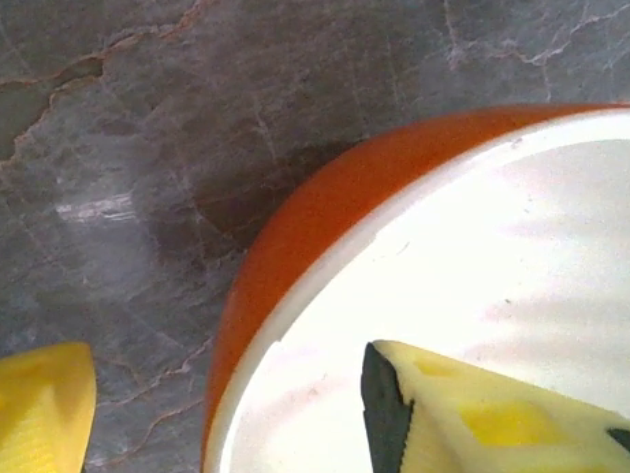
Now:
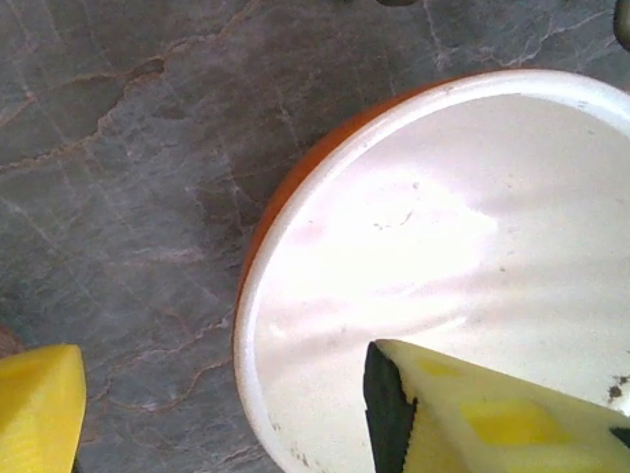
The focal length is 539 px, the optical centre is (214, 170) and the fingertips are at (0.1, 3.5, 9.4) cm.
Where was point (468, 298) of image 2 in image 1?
[466, 332]
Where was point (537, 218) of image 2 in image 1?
[553, 247]
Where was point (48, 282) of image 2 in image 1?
out of view
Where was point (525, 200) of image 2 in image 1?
[542, 227]
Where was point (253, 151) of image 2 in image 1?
[221, 172]
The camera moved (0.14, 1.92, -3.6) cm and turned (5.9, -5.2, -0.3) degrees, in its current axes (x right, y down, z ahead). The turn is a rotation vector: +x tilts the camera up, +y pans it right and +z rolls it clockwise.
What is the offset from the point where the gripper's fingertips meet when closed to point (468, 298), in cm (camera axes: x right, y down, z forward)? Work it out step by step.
In image 1: (466, 332)
Lens distortion: small
Corrected for the turn = (466, 332) rotated by (-5.9, 5.2, 0.3) degrees = (539, 406)
Disparity in y = 406 - 298 = 108 px
Pixels from centre = 406 - 170 = 236 px
Depth = (focal length × move down - pixels from centre × move ahead) / disparity = (539 × 1.92 - 236 × (-3.6)) / 108 = (1034.88 - (-849.6)) / 108 = 1884.48 / 108 = 17.4 cm
Right of the camera = (x - centre x) × depth / focal length = (468 - 214) × 17.4 / 539 = 8.2 cm
Down from the camera = (y - centre y) × depth / focal length = (298 - 170) × 17.4 / 539 = 4.1 cm
Offset = (right, down, depth) - fingertips = (8.2, 4.1, 17.4) - (0.1, 3.5, 9.4) = (8.1, 0.6, 8.0) cm
Is that point where the fingertips would close? no
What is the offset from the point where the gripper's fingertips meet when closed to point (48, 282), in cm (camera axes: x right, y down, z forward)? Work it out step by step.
In image 1: out of view, so can't triangulate
Depth by eye ≈ 16.4 cm
Right of the camera = (x - centre x) × depth / focal length = (48 - 214) × 16.4 / 539 = -5.1 cm
Down from the camera = (y - centre y) × depth / focal length = (282 - 170) × 16.4 / 539 = 3.4 cm
Offset = (right, down, depth) - fingertips = (-5.1, 3.4, 16.4) - (0.1, 3.5, 9.4) = (-5.2, -0.1, 7.0) cm
Is that point where the fingertips would close? no
